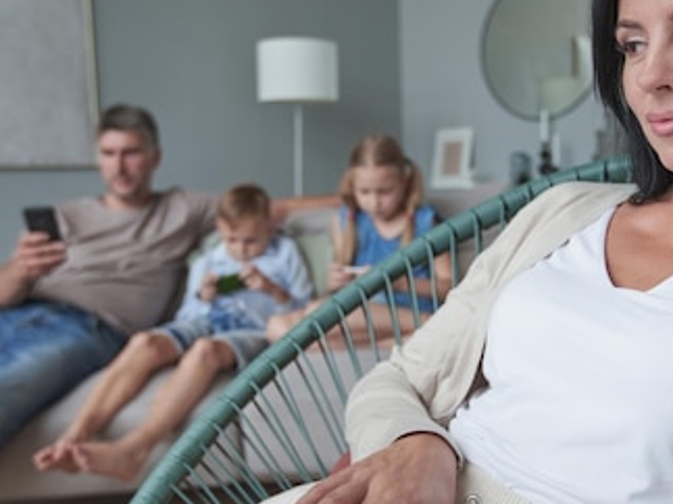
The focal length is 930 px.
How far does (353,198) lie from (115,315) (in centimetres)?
79

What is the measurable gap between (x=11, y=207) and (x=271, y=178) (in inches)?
53.0

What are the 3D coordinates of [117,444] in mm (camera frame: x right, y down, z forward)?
(-507, 448, 2176)

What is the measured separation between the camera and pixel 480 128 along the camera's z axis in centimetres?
511

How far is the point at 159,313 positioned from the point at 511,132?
2.68m

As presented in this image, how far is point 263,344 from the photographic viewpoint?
249cm

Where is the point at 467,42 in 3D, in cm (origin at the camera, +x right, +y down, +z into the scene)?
(72, -114, 513)

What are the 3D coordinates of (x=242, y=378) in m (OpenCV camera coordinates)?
(-0.12, 0.16, 1.16)

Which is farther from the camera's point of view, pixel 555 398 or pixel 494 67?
pixel 494 67

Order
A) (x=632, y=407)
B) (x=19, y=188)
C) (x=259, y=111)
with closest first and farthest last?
(x=632, y=407)
(x=19, y=188)
(x=259, y=111)

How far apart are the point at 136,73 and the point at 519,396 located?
3638 mm

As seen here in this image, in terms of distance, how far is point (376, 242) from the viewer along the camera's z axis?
2810mm

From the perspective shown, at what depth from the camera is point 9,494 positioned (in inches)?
88.3

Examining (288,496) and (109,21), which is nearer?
(288,496)

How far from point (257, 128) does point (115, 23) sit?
862 millimetres

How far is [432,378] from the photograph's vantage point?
1.01m

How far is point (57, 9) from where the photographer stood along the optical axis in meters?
3.95

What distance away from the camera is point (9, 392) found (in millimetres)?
2229

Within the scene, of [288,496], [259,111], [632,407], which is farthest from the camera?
[259,111]

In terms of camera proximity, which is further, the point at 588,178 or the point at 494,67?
the point at 494,67

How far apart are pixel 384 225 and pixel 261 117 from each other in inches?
80.0

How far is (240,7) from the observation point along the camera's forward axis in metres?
4.63

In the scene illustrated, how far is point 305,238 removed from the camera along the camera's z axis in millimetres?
3038
